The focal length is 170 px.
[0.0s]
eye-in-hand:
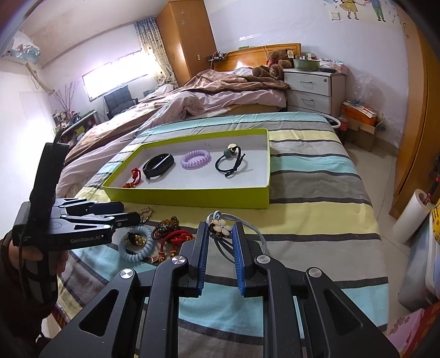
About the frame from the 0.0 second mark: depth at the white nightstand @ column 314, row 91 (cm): 91.3
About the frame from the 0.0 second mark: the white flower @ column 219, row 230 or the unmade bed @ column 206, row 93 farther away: unmade bed
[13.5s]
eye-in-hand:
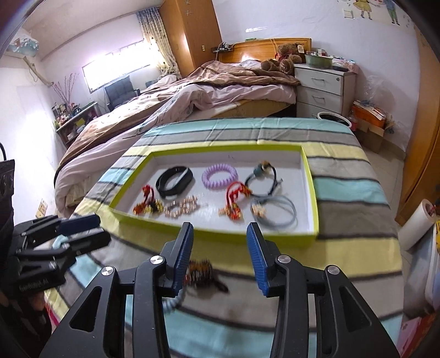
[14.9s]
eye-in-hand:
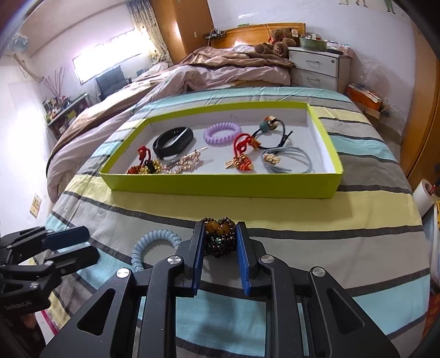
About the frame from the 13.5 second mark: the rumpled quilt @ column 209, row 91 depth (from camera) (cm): 86.1
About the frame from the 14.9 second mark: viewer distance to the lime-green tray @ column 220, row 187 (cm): 15.2
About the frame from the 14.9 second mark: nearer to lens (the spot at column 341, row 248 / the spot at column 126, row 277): spot at column 126, row 277
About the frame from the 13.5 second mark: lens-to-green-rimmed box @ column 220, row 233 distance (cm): 16.2
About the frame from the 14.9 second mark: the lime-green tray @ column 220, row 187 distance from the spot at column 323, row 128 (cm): 13.2
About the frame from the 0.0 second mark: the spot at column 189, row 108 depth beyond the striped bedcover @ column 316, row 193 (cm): 69.7
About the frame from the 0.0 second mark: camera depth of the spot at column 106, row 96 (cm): 200.3
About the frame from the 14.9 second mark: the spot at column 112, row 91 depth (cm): 187.3
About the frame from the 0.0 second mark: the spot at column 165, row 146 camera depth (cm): 34.6
